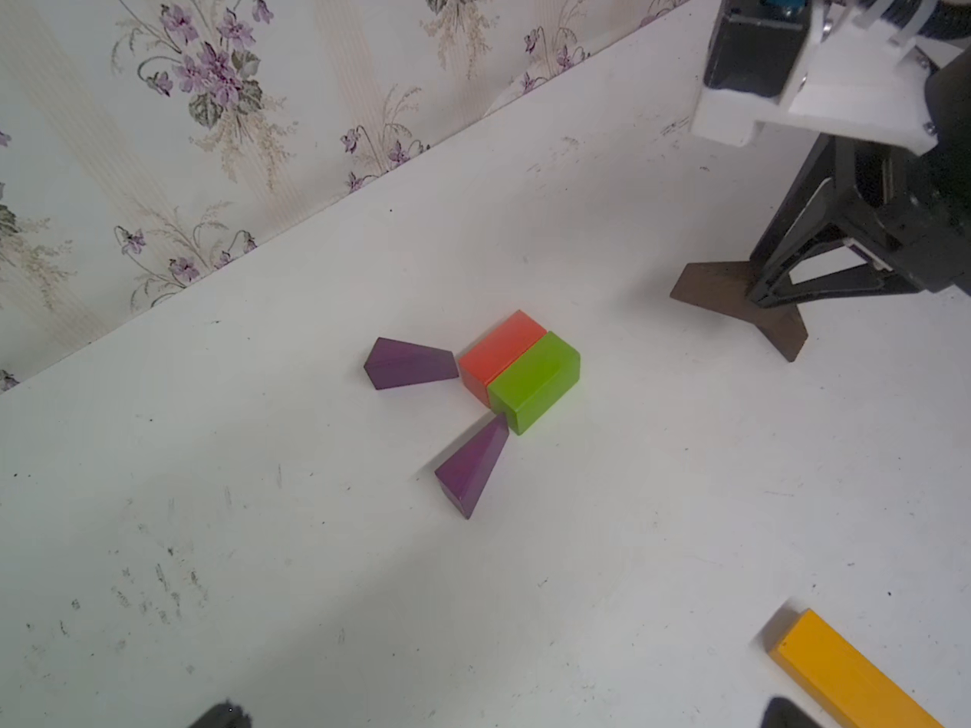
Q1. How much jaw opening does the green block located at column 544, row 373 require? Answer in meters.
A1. I'd say 0.037 m.

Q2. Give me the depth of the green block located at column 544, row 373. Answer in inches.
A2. 13.4 in, roughly.

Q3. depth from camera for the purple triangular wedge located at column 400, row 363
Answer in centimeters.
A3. 36.2 cm from the camera.

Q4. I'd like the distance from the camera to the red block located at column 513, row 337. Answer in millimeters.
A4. Roughly 358 mm.

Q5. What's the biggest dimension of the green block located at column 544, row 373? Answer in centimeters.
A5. around 6.3 cm

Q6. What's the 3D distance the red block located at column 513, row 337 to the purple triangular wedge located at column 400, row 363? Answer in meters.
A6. Looks like 0.080 m.

